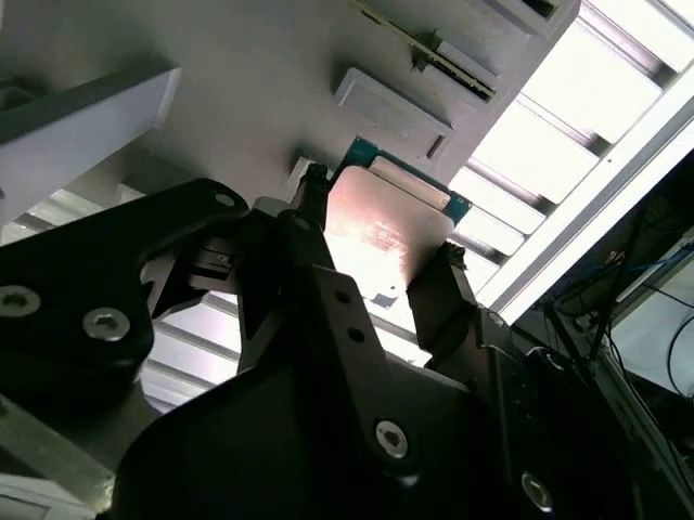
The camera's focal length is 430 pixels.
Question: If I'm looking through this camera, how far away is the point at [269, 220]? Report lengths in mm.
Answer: 113 mm

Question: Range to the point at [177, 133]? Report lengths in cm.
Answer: 21.6 cm

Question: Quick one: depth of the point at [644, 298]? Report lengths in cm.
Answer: 114.1 cm

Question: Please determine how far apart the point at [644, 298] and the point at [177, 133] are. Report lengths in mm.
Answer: 1293 mm

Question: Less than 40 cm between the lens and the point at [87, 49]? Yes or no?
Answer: Yes

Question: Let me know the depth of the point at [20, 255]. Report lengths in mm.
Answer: 68 mm

